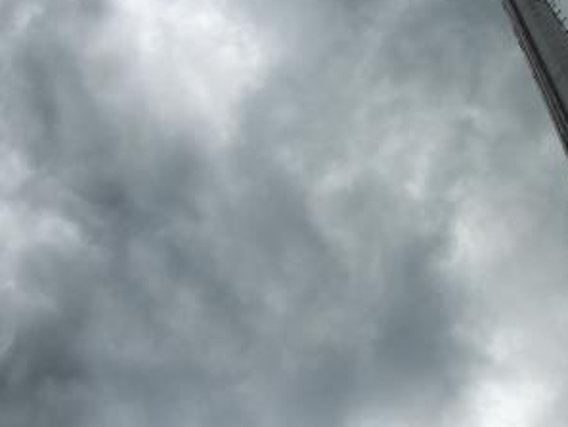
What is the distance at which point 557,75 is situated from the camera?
30252 mm

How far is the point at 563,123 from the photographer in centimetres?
2931

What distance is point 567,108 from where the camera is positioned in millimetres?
28782

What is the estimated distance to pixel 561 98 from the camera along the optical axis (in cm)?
2952

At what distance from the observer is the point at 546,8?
3491cm

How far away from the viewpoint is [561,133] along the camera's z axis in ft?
96.2
